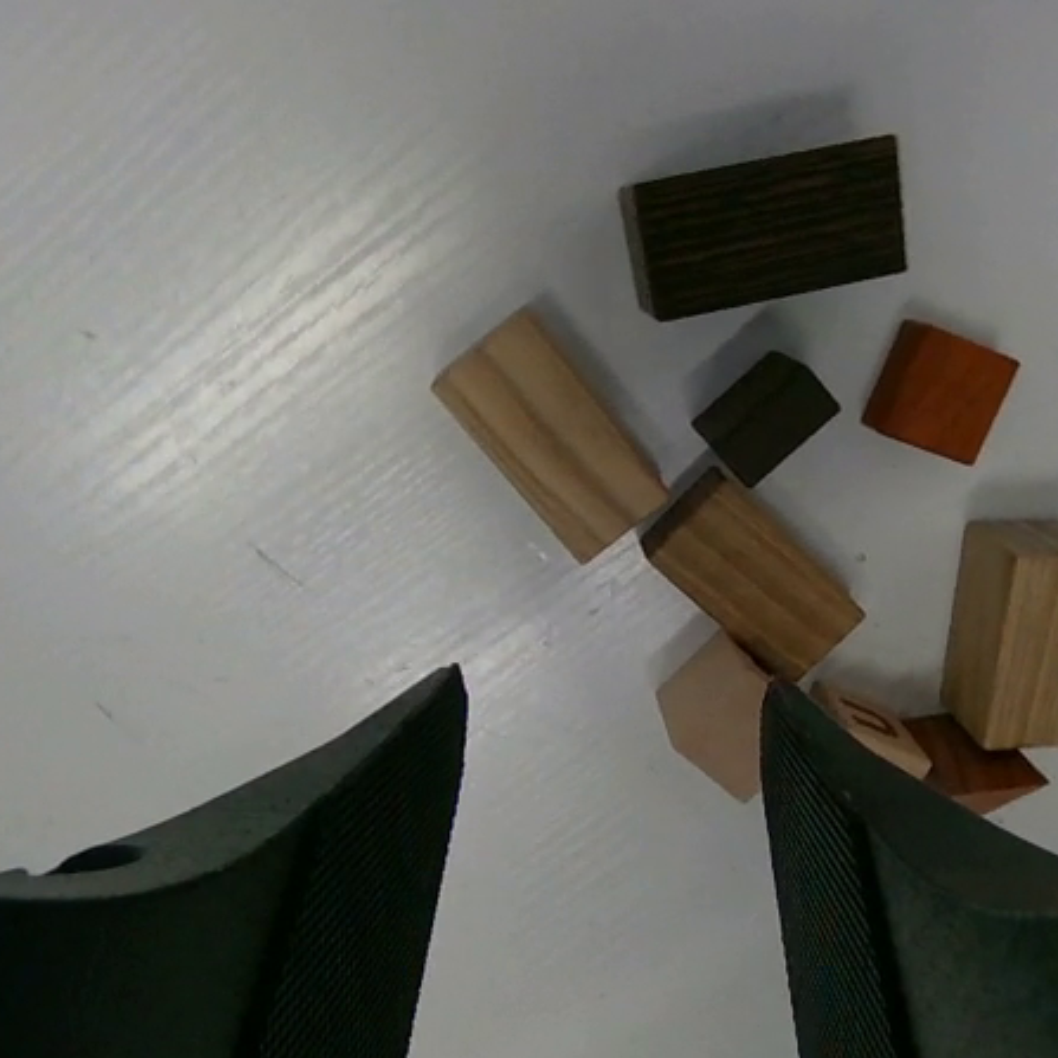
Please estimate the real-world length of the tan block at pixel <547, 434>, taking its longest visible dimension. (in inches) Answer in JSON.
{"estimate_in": 2.3}
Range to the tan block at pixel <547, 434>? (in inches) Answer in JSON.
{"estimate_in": 9.0}
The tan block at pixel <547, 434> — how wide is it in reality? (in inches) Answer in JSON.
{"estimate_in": 1.2}
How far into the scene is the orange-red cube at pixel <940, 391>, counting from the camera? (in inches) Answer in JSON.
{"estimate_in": 9.4}
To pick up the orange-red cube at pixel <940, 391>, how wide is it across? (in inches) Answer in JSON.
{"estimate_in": 1.3}
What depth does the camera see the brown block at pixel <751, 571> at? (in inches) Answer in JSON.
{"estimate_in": 9.8}
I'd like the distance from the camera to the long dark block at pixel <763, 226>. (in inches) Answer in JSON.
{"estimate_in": 8.0}
